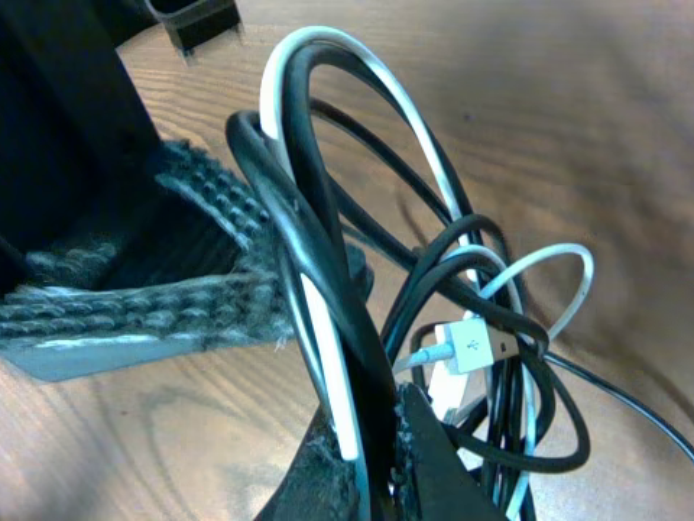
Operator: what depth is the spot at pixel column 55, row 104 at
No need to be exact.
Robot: Around 10cm.
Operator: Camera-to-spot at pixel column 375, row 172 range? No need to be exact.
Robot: Roughly 34cm from the viewpoint.
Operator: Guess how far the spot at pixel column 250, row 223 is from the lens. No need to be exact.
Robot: The spot at pixel column 250, row 223 sits about 11cm away.
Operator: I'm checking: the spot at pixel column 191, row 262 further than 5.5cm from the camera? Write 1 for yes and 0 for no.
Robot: 1
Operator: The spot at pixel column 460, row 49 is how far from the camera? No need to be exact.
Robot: Close to 33cm.
